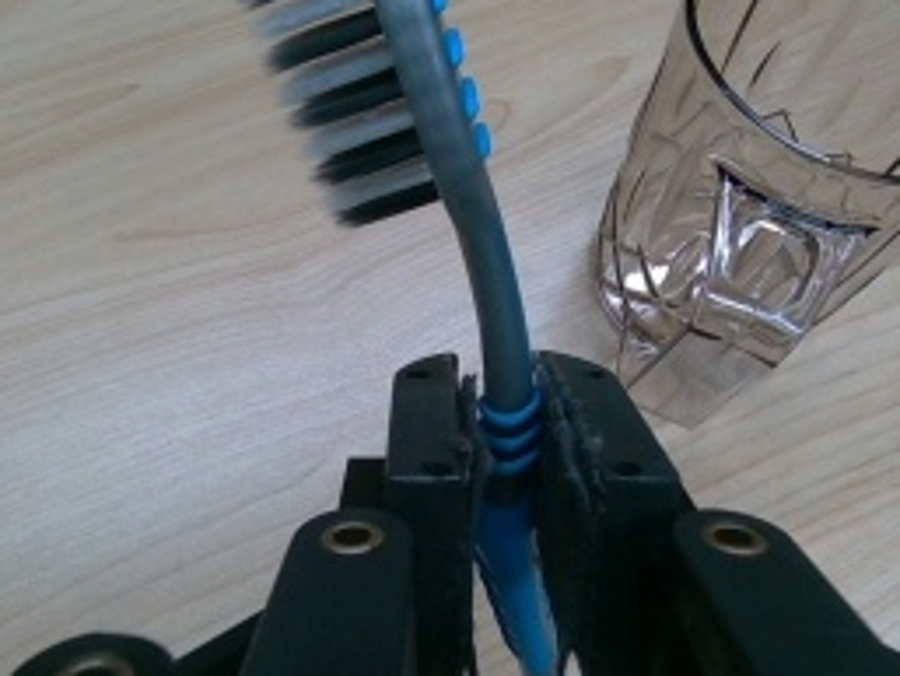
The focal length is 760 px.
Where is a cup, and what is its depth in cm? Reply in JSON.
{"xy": [859, 85], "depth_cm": 20.4}
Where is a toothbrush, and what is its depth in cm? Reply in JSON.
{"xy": [379, 173], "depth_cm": 8.4}
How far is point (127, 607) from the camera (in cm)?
20.0
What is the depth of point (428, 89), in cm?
7.8
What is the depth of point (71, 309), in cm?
23.2
